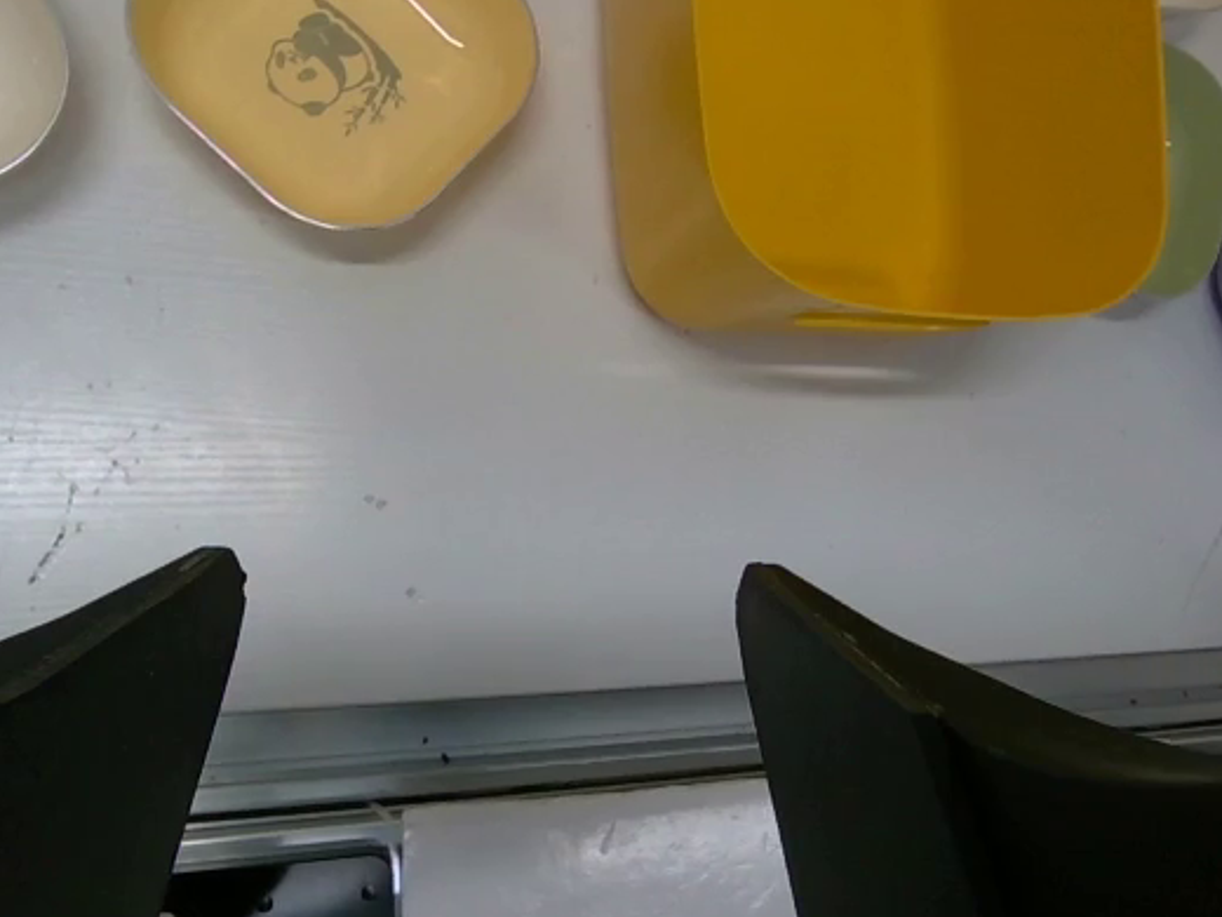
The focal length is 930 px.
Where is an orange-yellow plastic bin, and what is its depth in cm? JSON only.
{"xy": [889, 109], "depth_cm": 47.0}
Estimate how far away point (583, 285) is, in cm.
41.9
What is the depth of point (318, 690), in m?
0.375
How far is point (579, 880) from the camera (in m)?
0.390
